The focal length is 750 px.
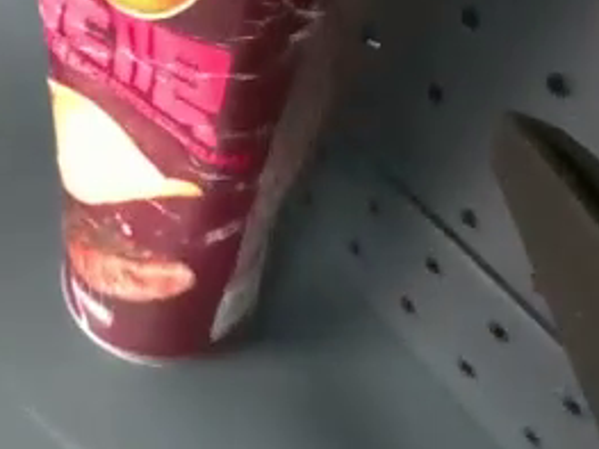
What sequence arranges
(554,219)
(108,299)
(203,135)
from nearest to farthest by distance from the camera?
(554,219) → (203,135) → (108,299)

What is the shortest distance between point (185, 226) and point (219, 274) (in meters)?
0.027

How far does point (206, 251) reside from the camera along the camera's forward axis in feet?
0.674

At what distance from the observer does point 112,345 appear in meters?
0.252

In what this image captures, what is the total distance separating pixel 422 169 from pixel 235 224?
8.0cm

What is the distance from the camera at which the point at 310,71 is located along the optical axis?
0.539 feet

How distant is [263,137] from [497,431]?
0.152 meters

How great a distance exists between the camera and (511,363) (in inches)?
10.23

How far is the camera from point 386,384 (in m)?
0.276

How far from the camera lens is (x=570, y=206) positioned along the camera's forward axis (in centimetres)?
11.0

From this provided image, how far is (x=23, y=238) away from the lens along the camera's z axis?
0.910 feet

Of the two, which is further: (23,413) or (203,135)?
(23,413)

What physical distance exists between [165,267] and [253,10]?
94 mm

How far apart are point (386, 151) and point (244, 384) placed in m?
0.093

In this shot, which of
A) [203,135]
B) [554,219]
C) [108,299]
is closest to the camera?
[554,219]

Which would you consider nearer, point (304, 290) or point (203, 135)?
point (203, 135)

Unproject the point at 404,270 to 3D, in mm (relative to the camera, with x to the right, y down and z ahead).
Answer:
(35, 15, 277)

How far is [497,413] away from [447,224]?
0.218ft

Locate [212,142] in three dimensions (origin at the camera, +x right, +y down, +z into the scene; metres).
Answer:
(-0.020, -0.019, 0.168)

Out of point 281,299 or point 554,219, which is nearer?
point 554,219

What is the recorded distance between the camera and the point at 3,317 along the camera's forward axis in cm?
25.8

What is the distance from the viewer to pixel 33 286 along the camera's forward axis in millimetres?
267

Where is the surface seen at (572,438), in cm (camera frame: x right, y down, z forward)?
(8.1, 6.4, 25.3)
